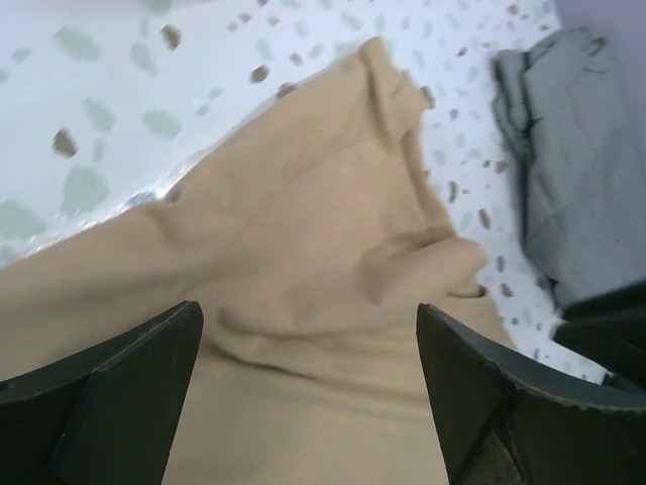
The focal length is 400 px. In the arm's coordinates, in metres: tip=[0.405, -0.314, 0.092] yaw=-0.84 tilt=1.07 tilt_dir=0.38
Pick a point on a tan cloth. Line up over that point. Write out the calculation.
Tan cloth: pixel (308, 236)
Going straight down, the gripper lands at: (245, 306)
Error right in the image ≈ 0.041 m
Error up in the image ≈ 0.040 m
Image right, in the arm's axes = (cos(yaw), sin(yaw)) = (cos(-0.84), sin(-0.84)) = (0.667, -0.745)
Image up, in the arm's axes = (-sin(yaw), cos(yaw)) = (0.745, 0.667)
Move = error right × image right + error up × image up = 0.041 × (0.667, -0.745) + 0.040 × (0.745, 0.667) = (0.057, -0.004) m
Target = tip + move = (0.405, -0.314) + (0.057, -0.004) = (0.462, -0.318) m
Distance to move = √(0.057² + (-0.004)²) = 0.057 m
Lined up before moving (within 0.02 m)? 0.057 ≥ 0.02, so no
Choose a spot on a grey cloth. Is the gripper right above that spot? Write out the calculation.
Grey cloth: pixel (559, 108)
Going straight down, the gripper lands at: (245, 306)
Error right in the image ≈ 0.349 m
Error up in the image ≈ 0.205 m
Image right, in the arm's axes = (cos(yaw), sin(yaw)) = (cos(-0.84), sin(-0.84)) = (0.667, -0.745)
Image up, in the arm's axes = (-sin(yaw), cos(yaw)) = (0.745, 0.667)
Move = error right × image right + error up × image up = 0.349 × (0.667, -0.745) + 0.205 × (0.745, 0.667) = (0.386, -0.123) m
Target = tip + move = (0.405, -0.314) + (0.386, -0.123) = (0.791, -0.437) m
Distance to move = √(0.386² + (-0.123)²) = 0.405 m
Lined up (within 0.02 m)? 0.405 ≥ 0.02, so no
